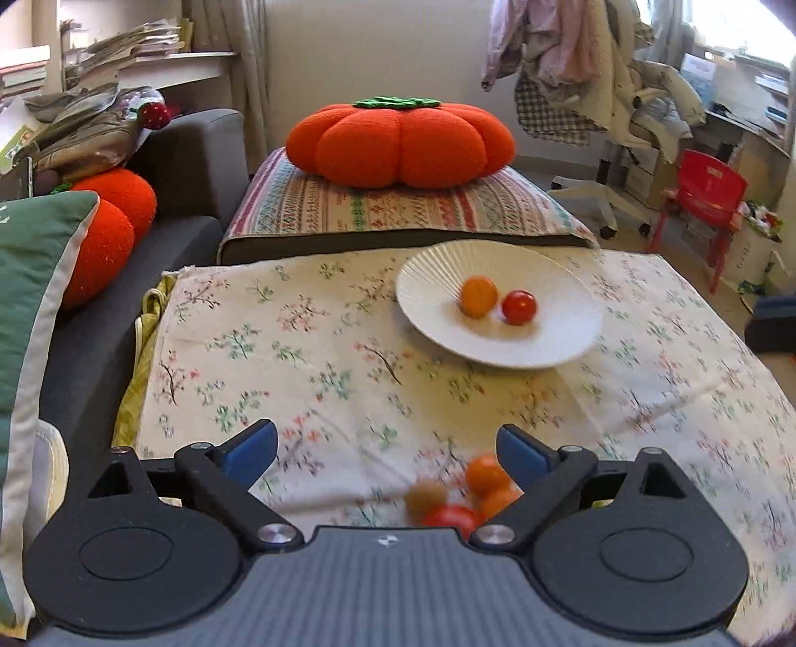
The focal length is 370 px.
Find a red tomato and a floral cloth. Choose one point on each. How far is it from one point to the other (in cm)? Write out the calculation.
Red tomato: pixel (519, 307), depth ≈ 35.8 cm
Floral cloth: pixel (309, 369), depth ≈ 33.1 cm
Offset across the image ≈ 21.2 cm
Depth offset = 35.8 - 33.1 = 2.7 cm
Straight-line distance = √(offset across the image² + depth offset²) = √(21.2² + 2.7²) = 21.4 cm
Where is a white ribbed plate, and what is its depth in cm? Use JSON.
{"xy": [433, 279], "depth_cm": 39.2}
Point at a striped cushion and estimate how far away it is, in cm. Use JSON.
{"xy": [398, 209], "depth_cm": 48.1}
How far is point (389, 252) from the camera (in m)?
0.459
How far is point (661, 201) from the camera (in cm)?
156.1
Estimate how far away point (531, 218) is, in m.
0.493
